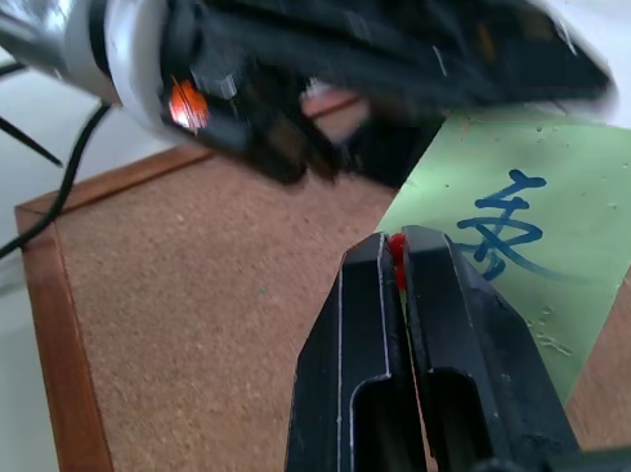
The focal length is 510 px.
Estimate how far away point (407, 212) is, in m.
0.113
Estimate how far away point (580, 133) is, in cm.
11.2
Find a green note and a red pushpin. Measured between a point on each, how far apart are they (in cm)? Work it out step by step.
Green note: at (546, 198), depth: about 10.9 cm
Red pushpin: at (398, 242), depth: about 10.6 cm
Difference in the image plane: about 3.3 cm
Depth difference = 10.9 - 10.6 = 0.3 cm
Straight-line distance = sqrt(difference in the image plane^2 + depth difference^2) = sqrt(3.3^2 + 0.3^2) = 3.3 cm
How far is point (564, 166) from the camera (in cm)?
11.0
